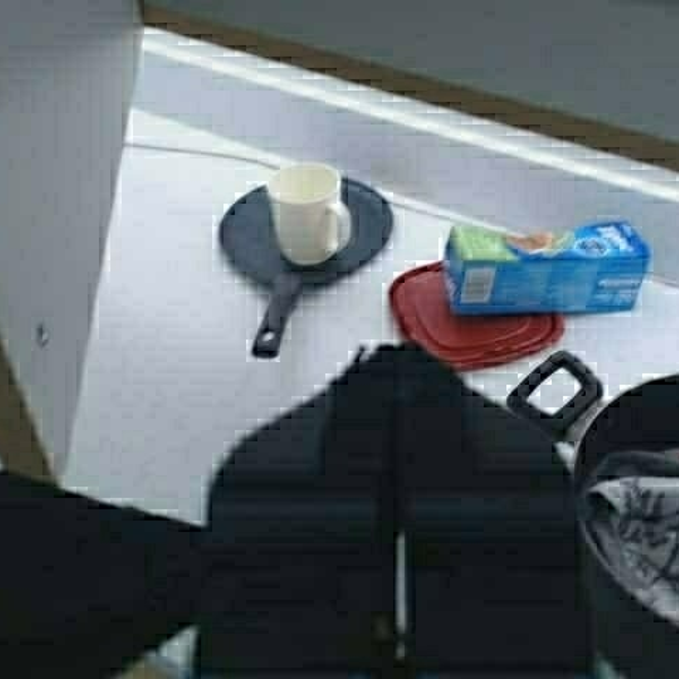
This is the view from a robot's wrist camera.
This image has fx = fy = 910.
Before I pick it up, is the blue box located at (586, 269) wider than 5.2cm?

yes

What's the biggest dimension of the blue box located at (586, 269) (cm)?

roughly 18.4cm

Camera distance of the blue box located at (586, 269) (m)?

roughly 0.819m

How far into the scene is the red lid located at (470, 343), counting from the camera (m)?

roughly 0.824m

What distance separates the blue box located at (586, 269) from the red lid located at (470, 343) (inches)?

roughly 4.9in

